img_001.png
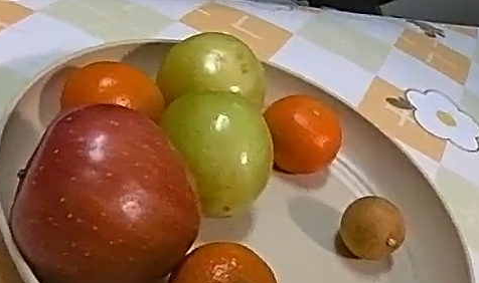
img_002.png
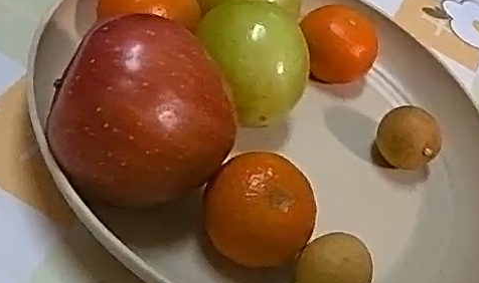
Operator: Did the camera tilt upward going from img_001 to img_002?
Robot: no
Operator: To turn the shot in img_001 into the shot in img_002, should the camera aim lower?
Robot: yes
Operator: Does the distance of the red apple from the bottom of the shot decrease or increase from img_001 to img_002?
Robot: increase
